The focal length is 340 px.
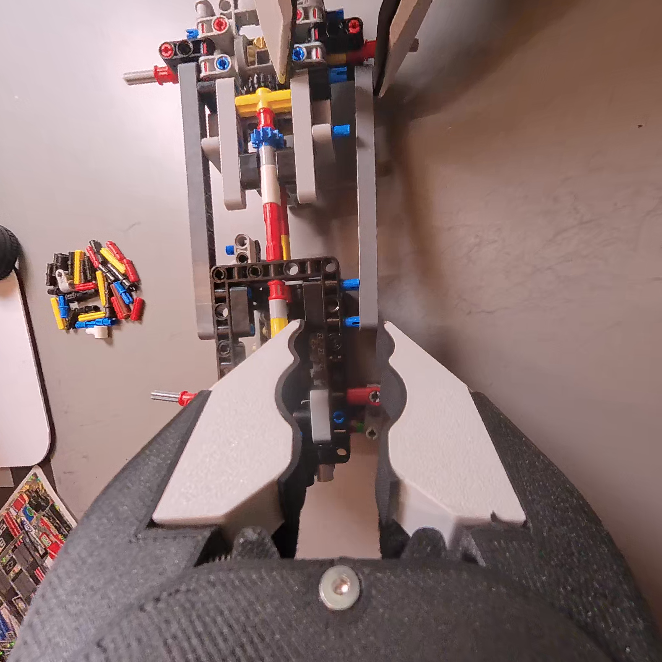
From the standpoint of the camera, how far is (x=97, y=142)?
23.7 cm

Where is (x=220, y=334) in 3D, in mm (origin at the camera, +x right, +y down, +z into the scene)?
(-47, 2, 147)

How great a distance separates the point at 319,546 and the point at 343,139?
0.766 feet

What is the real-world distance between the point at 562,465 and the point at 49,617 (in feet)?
0.64

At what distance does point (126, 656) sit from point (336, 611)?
2.7cm

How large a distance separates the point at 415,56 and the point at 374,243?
103mm

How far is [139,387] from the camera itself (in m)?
0.24

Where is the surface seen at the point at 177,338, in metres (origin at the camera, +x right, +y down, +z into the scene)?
(-0.101, 0.006, 0.226)

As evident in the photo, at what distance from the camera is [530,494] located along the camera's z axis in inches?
2.53

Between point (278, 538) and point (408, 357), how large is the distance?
0.17 meters

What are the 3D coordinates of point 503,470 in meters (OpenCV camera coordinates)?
(0.037, 0.030, 0.069)

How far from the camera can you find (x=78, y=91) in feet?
0.78

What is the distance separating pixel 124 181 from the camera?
232 millimetres

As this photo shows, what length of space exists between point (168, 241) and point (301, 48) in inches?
5.24

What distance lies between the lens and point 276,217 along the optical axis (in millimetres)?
148

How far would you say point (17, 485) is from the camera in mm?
281

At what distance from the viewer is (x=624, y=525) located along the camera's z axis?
152 millimetres

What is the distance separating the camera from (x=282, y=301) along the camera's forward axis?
0.468 ft
